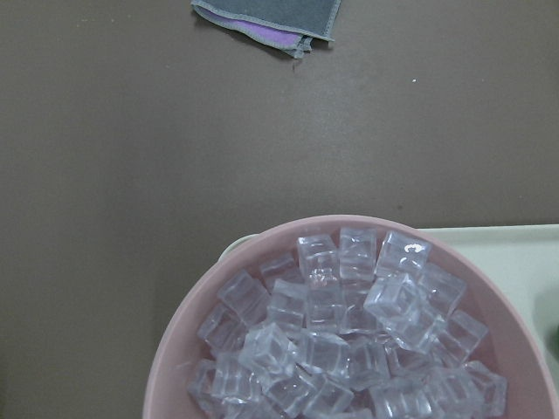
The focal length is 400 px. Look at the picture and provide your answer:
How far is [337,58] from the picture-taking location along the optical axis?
0.38 metres

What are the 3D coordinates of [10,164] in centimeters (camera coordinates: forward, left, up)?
(34.7, 23.3, 3.8)

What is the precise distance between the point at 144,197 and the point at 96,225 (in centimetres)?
4.4

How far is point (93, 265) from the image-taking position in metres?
0.32

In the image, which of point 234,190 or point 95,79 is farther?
point 95,79

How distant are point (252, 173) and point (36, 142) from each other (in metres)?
0.19

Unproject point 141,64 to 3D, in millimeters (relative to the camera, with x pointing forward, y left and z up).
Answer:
(377, 129, 135)

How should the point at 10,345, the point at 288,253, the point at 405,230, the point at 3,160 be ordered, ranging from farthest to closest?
the point at 3,160 > the point at 10,345 > the point at 288,253 > the point at 405,230

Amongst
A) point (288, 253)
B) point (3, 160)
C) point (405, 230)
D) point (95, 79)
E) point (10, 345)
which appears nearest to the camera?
point (405, 230)

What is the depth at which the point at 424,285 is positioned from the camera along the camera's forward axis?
22.6 cm

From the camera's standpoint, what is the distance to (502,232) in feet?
1.05

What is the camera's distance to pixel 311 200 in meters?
0.34

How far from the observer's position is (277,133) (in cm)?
35.5

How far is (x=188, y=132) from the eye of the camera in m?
0.35

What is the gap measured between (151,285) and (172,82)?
184 mm

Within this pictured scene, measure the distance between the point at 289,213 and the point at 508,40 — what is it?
10.68 inches

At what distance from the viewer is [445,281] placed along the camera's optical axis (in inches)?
8.96

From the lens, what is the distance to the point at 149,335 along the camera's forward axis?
0.30 m

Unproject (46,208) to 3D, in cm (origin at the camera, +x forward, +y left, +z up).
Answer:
(33.5, 19.4, 0.0)

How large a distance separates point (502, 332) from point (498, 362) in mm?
22

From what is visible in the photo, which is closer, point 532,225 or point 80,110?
point 532,225

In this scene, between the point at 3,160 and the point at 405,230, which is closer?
the point at 405,230

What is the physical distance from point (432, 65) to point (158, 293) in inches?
12.42
